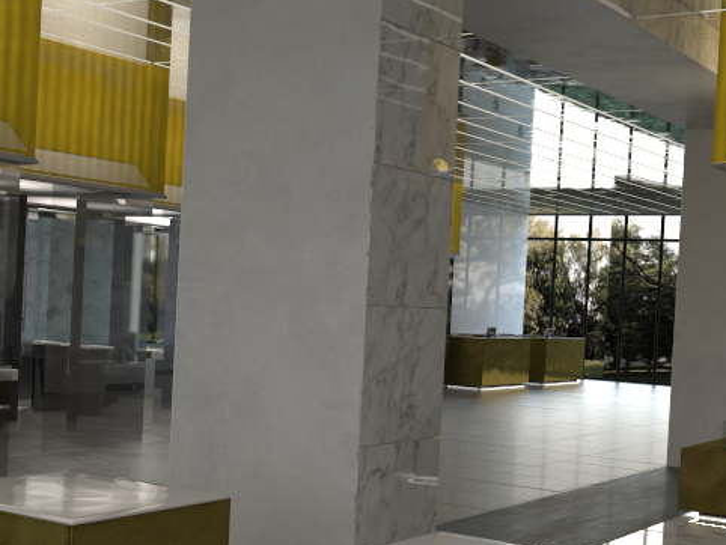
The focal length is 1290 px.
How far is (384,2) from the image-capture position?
9366mm

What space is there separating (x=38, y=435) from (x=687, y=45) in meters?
10.7

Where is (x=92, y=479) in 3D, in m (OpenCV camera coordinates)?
(-1.71, 1.33, 8.07)

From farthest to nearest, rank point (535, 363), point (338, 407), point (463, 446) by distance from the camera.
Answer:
point (535, 363) > point (463, 446) > point (338, 407)

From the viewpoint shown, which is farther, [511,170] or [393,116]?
[511,170]

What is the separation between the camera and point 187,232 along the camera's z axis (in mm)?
9982

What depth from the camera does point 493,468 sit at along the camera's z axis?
1999cm

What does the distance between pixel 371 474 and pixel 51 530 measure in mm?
3294

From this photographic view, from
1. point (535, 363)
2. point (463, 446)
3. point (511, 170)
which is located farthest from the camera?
point (535, 363)

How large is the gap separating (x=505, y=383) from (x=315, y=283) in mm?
31897

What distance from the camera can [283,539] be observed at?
9.49 metres

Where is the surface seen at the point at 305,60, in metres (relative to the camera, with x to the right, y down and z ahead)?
(-0.43, -1.54, 9.57)

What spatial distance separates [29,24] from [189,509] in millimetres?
9153

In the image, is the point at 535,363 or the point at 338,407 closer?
the point at 338,407

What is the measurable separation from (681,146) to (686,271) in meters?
7.34

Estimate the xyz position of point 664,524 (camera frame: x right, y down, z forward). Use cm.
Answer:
(333, 291, 1590)

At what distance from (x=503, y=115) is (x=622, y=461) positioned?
6.60 m

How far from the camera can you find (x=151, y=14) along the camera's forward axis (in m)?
16.3

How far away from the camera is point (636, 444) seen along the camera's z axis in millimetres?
25412

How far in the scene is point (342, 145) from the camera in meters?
9.41

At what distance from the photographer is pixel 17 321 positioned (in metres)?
21.5

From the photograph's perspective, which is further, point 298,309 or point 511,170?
point 511,170

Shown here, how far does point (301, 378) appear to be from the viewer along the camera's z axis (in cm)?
947
